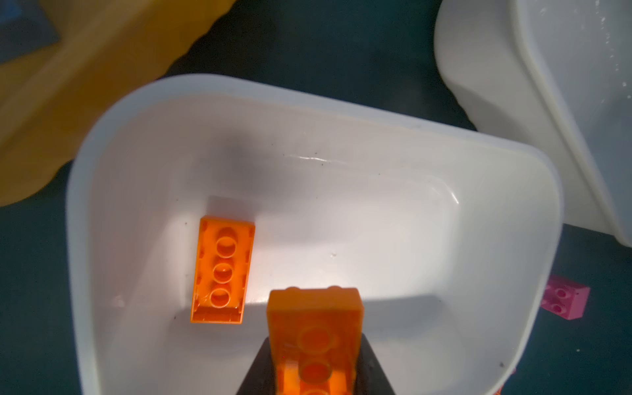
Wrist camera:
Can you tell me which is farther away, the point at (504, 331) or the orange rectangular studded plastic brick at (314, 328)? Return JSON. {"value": "point at (504, 331)"}
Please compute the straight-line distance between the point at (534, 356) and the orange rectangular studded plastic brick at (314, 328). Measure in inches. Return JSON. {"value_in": 14}
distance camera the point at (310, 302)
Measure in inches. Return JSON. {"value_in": 3}
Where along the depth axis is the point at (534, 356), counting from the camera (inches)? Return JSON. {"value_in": 11}
